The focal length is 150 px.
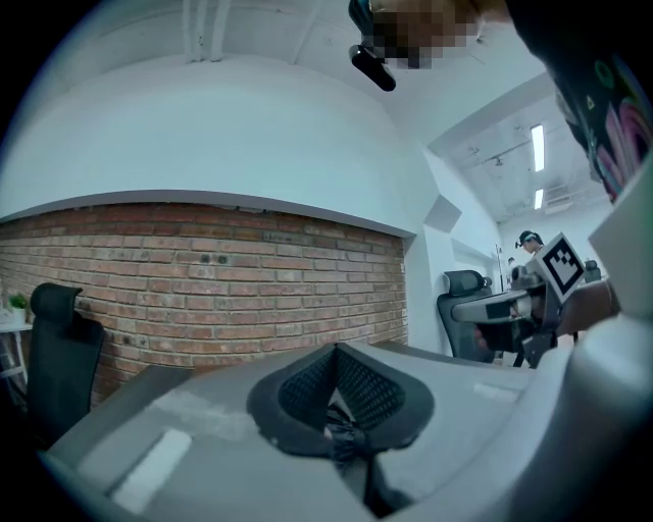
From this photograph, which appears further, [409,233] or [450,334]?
[409,233]

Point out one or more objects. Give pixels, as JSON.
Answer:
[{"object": "umbrella", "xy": [345, 436]}]

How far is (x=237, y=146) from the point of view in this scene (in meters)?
0.495

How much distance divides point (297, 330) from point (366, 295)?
0.417 metres

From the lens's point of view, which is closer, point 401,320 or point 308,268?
point 308,268

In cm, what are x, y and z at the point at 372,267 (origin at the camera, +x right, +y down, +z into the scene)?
(25.1, 1.9, 88.2)

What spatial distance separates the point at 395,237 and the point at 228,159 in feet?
3.452

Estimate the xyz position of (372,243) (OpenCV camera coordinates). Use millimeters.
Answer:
(261, -131, 914)

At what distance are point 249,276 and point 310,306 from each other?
0.297 meters

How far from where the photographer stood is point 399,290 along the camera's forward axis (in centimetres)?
95.9

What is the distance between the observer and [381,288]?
34.92 inches

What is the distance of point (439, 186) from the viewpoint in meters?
0.832

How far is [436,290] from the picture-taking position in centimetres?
85.2

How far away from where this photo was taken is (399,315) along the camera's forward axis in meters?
0.926

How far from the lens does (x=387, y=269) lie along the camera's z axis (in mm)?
933

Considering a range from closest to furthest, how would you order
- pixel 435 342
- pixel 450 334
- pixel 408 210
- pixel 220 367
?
pixel 220 367, pixel 450 334, pixel 435 342, pixel 408 210

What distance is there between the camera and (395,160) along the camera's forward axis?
0.986 m

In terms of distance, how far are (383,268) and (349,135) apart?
885 mm
